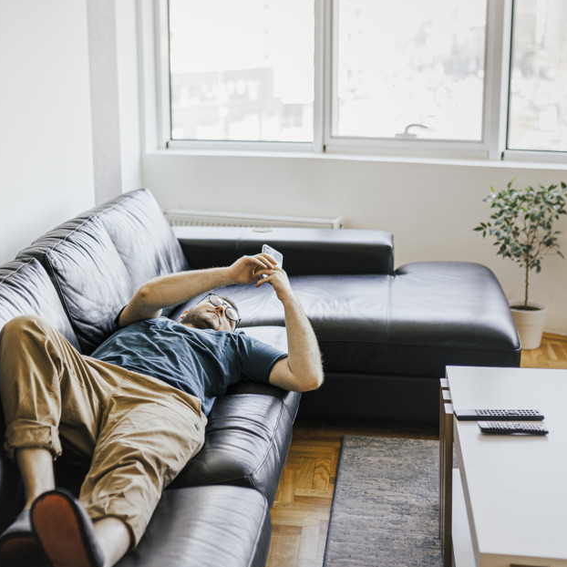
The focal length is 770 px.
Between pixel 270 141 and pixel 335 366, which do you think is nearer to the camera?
pixel 335 366

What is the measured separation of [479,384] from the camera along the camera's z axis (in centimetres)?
213

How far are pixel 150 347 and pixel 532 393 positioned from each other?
105cm

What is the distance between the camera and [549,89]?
12.8ft

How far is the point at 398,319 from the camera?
2.77 m

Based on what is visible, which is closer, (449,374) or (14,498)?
(14,498)

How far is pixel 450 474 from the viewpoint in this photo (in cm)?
203

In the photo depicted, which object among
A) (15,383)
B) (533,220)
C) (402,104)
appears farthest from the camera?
(402,104)

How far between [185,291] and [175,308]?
675mm

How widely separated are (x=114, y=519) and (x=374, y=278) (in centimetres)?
202

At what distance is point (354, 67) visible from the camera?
4283 mm

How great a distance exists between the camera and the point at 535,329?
3.74m

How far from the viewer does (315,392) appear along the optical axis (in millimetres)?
2836

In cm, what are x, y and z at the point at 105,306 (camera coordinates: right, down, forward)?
(-56, 7, 241)

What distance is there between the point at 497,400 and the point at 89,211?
164 centimetres

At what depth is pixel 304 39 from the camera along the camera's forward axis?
4342 millimetres

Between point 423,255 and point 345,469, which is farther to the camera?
point 423,255

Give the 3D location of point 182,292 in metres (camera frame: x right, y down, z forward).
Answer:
(-0.30, 0.03, 2.31)

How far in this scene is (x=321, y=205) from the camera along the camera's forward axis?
4.26m

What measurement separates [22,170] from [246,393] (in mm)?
1450

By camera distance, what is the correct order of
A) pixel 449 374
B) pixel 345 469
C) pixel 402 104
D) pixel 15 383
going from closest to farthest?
pixel 15 383 < pixel 449 374 < pixel 345 469 < pixel 402 104

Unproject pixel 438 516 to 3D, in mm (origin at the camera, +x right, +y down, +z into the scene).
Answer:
(464, 695, 2313)

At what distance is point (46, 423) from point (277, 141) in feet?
10.3
